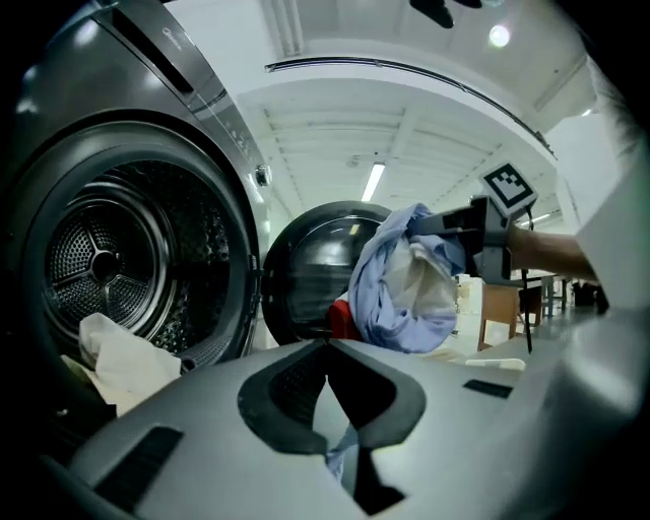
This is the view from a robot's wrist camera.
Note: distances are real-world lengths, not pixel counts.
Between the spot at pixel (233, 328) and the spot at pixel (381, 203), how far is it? Straight line: 464cm.
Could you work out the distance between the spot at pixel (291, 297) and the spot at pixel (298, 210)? Somewhere around 444cm.
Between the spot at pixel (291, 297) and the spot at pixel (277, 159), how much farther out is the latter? About 201cm further away.
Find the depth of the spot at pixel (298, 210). The depth is 442cm.
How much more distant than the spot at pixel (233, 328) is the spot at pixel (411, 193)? About 310cm.
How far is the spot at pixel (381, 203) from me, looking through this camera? 411cm, roughly.
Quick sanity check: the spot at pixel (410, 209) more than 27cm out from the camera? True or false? False.
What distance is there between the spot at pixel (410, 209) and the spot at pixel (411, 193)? Just about 425cm.
